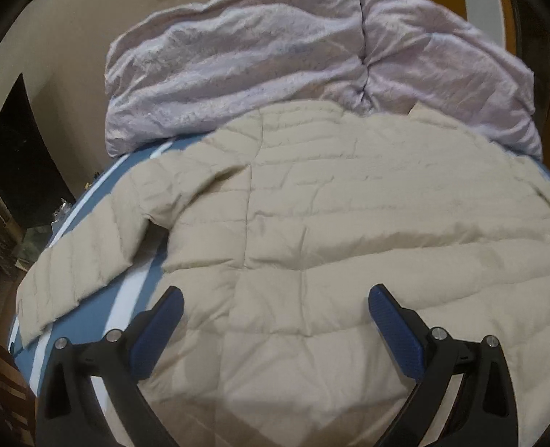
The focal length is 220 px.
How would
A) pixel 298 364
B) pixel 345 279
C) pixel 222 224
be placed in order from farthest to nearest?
pixel 222 224 > pixel 345 279 > pixel 298 364

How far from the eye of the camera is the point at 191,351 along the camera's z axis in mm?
109

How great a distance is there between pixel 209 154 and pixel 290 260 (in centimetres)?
19.5

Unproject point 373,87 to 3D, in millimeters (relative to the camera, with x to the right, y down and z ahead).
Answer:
(198, -276, 357)

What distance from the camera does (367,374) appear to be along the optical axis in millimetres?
88

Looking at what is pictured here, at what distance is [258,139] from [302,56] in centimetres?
21.6

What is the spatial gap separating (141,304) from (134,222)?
0.241 feet

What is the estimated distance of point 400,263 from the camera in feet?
0.416

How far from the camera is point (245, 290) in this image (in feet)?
0.440

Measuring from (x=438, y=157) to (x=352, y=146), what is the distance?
12.9 centimetres

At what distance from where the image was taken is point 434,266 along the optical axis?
119 millimetres

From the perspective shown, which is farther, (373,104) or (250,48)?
(373,104)

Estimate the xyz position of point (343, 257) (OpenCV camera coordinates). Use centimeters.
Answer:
(4.5, 2.2, 14.1)

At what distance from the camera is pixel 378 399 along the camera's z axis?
3.00 inches

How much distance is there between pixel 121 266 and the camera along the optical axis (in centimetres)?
17.5

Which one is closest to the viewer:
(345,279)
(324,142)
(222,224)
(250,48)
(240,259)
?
(345,279)

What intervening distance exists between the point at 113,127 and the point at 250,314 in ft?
1.820

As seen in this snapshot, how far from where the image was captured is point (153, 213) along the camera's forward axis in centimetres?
17.3

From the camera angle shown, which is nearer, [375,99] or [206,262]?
[206,262]

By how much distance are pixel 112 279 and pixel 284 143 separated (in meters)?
0.254

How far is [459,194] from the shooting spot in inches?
6.67

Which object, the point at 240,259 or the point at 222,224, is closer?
the point at 240,259

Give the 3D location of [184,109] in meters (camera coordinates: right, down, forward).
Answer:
(-0.187, -0.234, 0.389)
